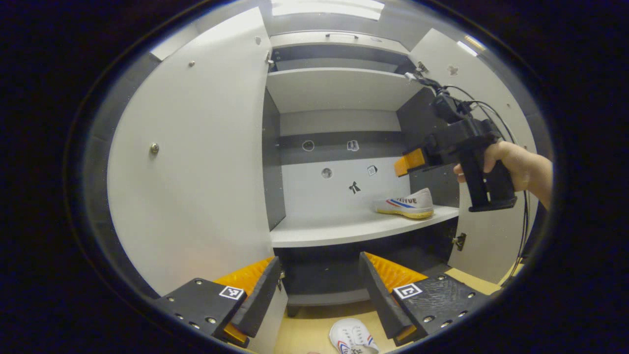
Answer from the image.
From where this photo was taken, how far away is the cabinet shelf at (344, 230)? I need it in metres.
0.33 metres
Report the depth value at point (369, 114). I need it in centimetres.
58 centimetres
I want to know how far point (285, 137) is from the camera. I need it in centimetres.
57 centimetres
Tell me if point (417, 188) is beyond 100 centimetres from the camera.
no
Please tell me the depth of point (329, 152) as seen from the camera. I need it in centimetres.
56 centimetres
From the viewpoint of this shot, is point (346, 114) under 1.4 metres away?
yes
